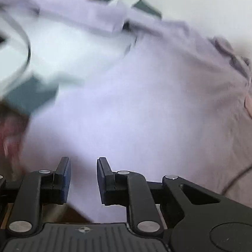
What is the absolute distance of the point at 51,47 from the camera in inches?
14.75

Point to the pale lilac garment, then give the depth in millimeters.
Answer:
[141, 98], 369 millimeters

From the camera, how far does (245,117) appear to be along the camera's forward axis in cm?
47.0

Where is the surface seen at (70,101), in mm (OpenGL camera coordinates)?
(-77, 33, -296)

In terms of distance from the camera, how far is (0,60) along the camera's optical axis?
313 mm

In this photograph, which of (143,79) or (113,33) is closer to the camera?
(143,79)

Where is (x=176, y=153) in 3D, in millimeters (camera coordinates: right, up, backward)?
(76, -41, -319)

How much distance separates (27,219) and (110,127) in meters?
0.246

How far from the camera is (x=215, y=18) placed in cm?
63.5

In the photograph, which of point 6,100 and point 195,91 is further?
point 195,91

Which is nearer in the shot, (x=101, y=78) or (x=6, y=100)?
(x=6, y=100)

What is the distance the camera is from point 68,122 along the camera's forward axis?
0.278 metres

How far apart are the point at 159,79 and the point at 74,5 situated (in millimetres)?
282

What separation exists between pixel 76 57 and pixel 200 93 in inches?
10.60

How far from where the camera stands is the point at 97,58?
0.407 metres

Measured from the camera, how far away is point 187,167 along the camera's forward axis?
1.008 feet

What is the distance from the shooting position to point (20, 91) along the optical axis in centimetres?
29.8

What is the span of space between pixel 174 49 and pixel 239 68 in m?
0.246
